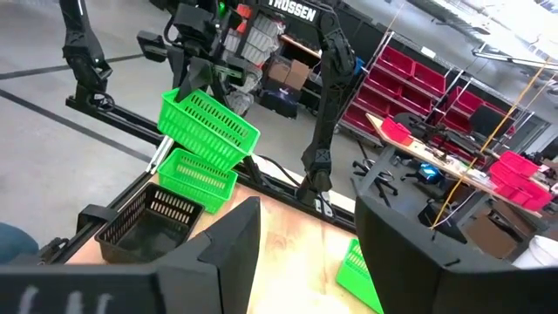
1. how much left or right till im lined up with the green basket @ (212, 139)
Best guess: 0.117 m to the left.
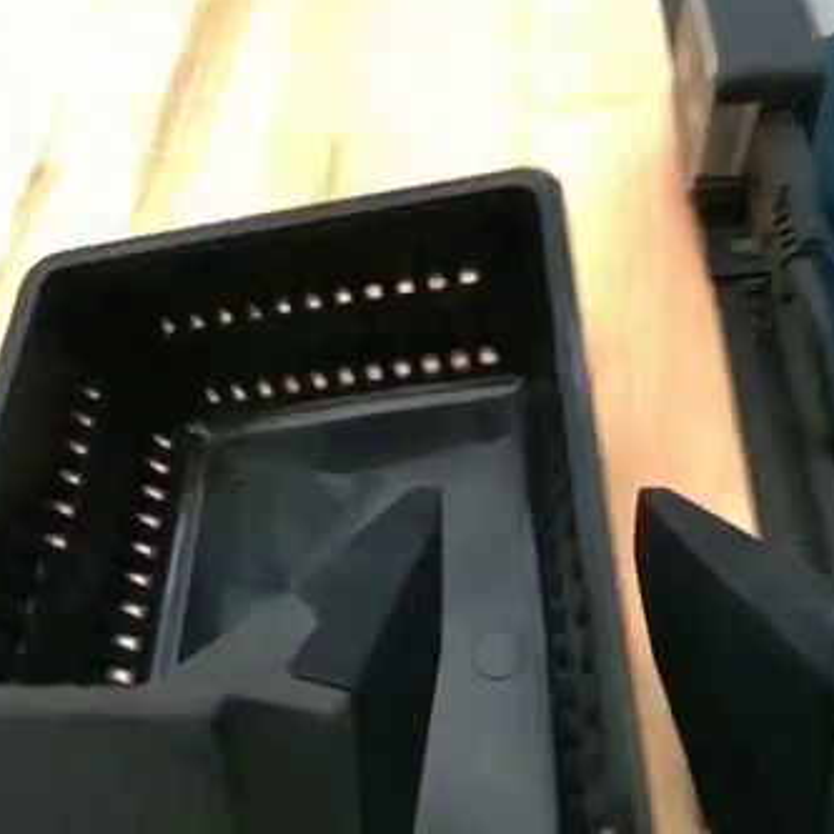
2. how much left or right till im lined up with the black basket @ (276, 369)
Best guess: 0.055 m to the left.
